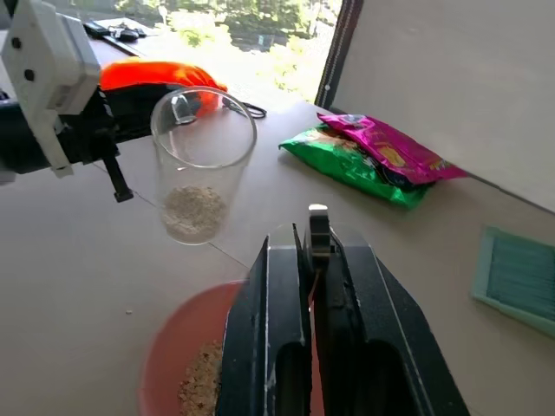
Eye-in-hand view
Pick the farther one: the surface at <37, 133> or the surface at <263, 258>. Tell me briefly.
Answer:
The surface at <37, 133>.
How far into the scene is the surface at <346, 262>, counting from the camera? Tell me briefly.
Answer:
7 cm.
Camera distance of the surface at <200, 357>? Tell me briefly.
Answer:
Close to 24 cm.
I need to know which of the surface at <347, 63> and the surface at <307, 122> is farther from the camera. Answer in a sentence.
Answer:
That would be the surface at <347, 63>.
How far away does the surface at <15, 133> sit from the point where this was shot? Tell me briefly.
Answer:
18 cm, roughly.
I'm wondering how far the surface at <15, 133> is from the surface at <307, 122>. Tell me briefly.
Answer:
approx 48 cm
